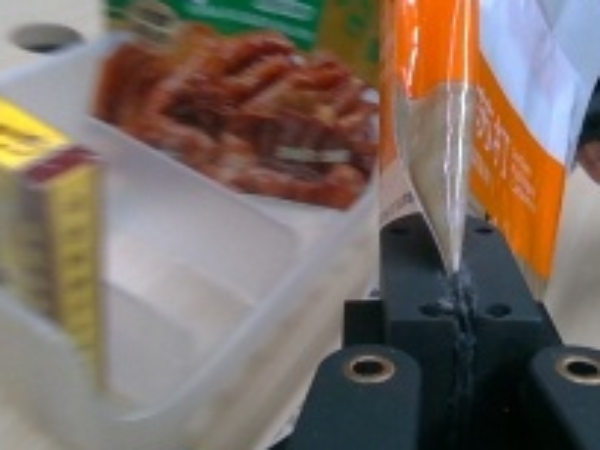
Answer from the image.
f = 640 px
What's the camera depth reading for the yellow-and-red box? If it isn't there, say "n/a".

19.9 centimeters

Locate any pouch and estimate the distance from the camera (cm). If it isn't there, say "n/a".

[463, 63], 9.3 centimeters

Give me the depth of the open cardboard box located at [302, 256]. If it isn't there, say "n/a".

n/a

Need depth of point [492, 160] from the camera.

14.2 centimeters

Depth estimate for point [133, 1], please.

30.5 centimeters

